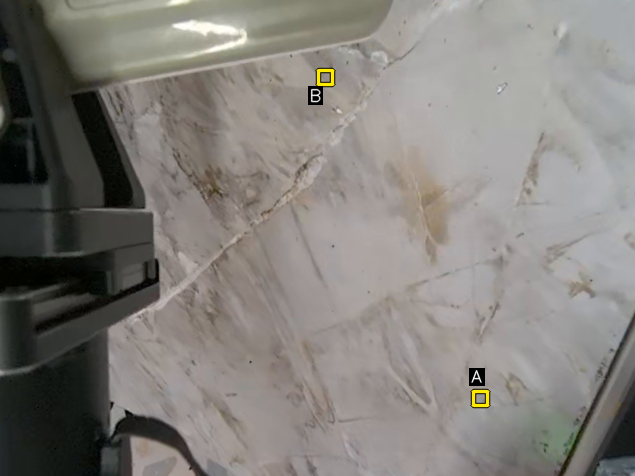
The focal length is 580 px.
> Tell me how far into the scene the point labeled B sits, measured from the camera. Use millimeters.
290
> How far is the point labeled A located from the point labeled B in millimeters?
201
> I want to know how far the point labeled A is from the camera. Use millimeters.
353
